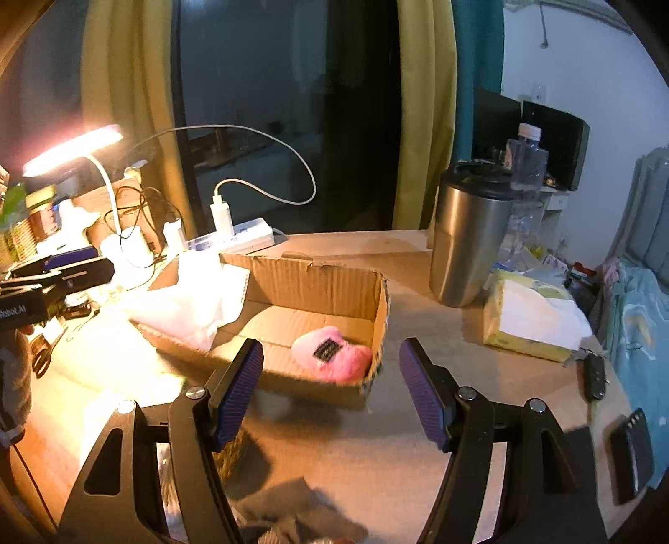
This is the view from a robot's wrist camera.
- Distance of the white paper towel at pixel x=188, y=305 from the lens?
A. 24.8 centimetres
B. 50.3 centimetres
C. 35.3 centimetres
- A
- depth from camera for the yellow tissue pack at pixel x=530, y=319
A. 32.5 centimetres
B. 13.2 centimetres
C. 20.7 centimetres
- C
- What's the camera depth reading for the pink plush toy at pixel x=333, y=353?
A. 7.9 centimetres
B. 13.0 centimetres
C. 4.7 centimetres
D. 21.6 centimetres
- D
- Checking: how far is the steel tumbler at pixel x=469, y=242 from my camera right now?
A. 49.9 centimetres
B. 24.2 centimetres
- B
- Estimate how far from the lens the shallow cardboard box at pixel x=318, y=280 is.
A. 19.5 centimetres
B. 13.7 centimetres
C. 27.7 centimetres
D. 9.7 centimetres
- C
